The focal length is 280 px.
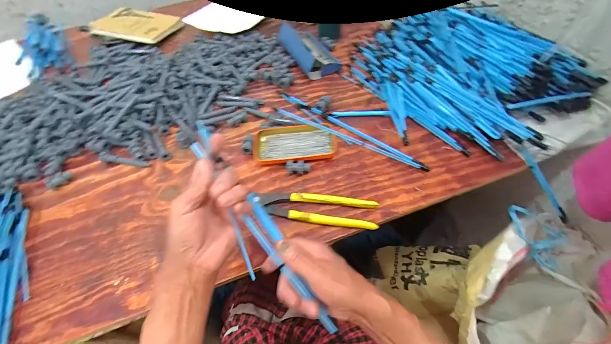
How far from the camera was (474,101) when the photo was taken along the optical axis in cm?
51.8

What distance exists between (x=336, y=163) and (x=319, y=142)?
0.06 metres

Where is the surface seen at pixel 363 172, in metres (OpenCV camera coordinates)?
(0.100, 0.002, 0.492)

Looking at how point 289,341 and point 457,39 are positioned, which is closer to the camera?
point 289,341

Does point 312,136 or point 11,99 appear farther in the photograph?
point 11,99

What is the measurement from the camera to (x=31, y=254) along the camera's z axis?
17.91 inches

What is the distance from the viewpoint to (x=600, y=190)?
1.257 feet

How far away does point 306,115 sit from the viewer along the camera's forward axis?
59.1cm

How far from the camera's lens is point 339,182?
0.49 m

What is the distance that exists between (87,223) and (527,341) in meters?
0.79

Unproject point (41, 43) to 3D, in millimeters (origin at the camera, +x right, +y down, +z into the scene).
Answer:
(-714, -347, 764)

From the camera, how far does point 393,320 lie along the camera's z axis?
29.5 centimetres

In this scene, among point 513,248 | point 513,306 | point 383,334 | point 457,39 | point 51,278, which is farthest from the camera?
point 513,306

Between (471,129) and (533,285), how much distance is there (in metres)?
0.42

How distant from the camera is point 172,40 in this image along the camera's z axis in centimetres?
82.4

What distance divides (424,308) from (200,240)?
1.974 feet

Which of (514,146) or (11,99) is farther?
(11,99)

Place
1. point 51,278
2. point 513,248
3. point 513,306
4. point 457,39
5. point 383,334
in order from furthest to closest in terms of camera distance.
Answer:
1. point 513,306
2. point 457,39
3. point 513,248
4. point 51,278
5. point 383,334

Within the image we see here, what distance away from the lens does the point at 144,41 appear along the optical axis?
0.79m

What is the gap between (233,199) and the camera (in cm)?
29.4

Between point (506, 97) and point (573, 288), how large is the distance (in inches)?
14.47

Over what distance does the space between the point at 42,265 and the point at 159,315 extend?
0.30 meters

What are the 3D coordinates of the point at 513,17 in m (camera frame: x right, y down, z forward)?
(0.481, -0.356, 0.652)
